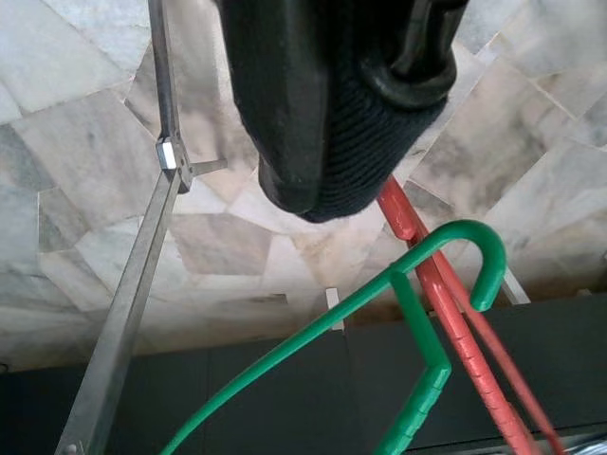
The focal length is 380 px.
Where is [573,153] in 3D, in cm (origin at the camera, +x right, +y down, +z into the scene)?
(68.2, -20.5, 96.6)

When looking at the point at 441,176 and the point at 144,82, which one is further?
the point at 441,176

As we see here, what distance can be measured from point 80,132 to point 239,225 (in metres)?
0.409

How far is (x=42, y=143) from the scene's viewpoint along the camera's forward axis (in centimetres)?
80.2

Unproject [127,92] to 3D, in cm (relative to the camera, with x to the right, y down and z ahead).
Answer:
(-34.3, -27.6, 74.7)

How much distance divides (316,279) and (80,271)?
674 millimetres

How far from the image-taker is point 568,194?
41.96 inches

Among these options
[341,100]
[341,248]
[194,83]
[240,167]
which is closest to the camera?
[341,100]

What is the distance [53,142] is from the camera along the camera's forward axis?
803 millimetres

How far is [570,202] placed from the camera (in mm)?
1088

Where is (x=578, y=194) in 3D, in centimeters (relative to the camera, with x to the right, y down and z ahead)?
(76.9, -11.0, 107.0)

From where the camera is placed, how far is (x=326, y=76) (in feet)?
0.234

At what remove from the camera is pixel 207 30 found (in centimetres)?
67.4

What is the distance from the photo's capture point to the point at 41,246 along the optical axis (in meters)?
0.991

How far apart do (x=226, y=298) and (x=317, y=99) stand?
46.51 inches

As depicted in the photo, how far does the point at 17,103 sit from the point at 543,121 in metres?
1.126

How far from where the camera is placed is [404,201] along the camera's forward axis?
15.2cm

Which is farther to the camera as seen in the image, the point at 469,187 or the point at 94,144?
the point at 469,187

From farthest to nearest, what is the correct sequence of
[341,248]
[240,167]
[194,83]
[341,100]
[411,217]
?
1. [341,248]
2. [240,167]
3. [194,83]
4. [411,217]
5. [341,100]

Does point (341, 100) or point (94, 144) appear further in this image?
point (94, 144)

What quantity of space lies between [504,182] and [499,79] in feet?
0.987

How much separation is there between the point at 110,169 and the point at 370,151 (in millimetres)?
910

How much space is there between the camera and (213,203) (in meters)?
0.943
